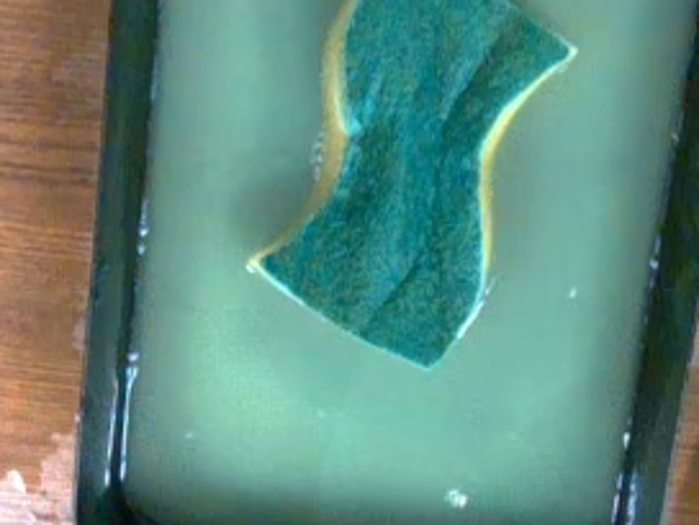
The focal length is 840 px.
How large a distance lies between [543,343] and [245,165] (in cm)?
12.0

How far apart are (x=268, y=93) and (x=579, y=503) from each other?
0.184m

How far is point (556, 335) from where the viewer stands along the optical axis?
0.292 metres

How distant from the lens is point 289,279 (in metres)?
0.265

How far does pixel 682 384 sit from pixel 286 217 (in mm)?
144

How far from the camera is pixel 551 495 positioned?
300 millimetres

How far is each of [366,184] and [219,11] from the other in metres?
0.076

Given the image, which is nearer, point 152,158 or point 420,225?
point 420,225

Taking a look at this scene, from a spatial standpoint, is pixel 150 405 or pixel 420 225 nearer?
pixel 420 225

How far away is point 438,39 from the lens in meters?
0.255

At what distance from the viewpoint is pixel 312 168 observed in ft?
0.940

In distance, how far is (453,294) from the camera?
26.8 centimetres

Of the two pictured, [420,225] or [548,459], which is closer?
[420,225]

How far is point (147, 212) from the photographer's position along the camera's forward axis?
0.949ft

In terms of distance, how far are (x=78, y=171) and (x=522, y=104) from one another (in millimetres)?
152

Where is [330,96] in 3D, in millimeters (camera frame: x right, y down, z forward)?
(-5, -52, 264)

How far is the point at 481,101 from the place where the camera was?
0.847 feet

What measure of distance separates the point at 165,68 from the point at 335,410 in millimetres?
129

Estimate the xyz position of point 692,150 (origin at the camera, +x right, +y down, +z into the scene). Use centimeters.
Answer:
(11.5, -3.7, 26.8)

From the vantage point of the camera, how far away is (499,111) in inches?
10.20

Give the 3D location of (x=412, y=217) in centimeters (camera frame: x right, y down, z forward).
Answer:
(2.1, -1.4, 26.4)
